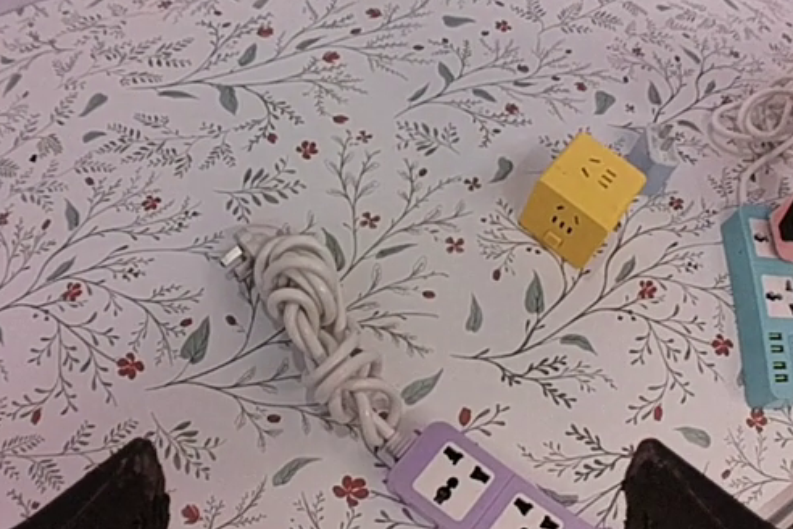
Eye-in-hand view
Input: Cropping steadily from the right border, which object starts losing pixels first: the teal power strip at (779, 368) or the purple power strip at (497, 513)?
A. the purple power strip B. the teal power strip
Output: B
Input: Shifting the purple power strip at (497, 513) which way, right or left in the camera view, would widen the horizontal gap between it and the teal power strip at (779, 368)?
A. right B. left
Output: B
